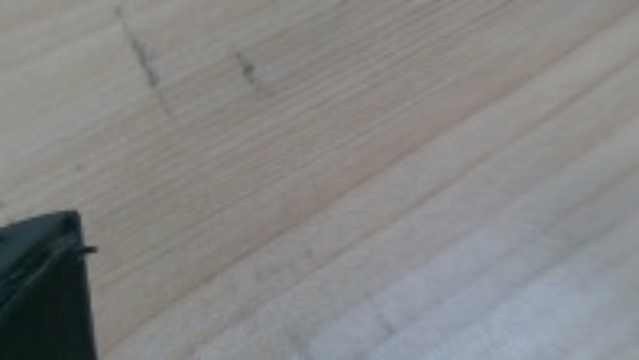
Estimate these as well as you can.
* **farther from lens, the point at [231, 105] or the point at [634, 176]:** The point at [231, 105]
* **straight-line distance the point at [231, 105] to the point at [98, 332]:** 2.3 inches
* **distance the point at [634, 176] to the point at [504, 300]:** 1.5 inches
